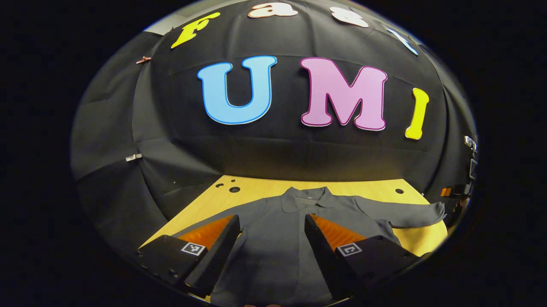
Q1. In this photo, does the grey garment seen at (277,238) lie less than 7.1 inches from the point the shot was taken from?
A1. No.

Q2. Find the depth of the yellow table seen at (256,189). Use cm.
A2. 62.6 centimeters.

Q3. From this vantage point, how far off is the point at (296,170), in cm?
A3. 62.6 centimeters.

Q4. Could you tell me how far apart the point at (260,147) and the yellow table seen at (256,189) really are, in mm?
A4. 228 millimeters.

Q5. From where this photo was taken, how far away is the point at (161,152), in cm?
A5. 59.4 centimeters.

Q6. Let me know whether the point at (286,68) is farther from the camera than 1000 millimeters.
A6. No.

